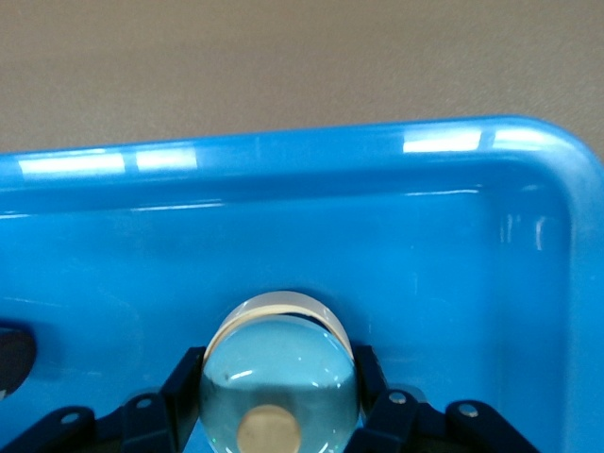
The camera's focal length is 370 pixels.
<question>How much farther from the viewer is the point at (165, 130) than the point at (228, 171) in cm?</question>
<answer>3.5</answer>
<question>Depth of the bell at (279, 373) from the viewer in cm?</question>
<answer>11.9</answer>
<question>Find the distance between the bell at (279, 373) and the point at (203, 79). Report lengths in cm.</question>
<answer>12.0</answer>
<question>Relative to the point at (577, 265), how far back does the point at (203, 79) sit in cm?</question>
<answer>3.6</answer>
<question>Give the depth of the point at (578, 171) relative to the camera. Report lengths in cm.</question>
<answer>11.2</answer>
<question>What's the camera's distance to the point at (531, 58) in cm?</question>
<answer>13.9</answer>
<question>How far is the point at (143, 45) located from the point at (165, 130) in cm?</question>
<answer>3.6</answer>
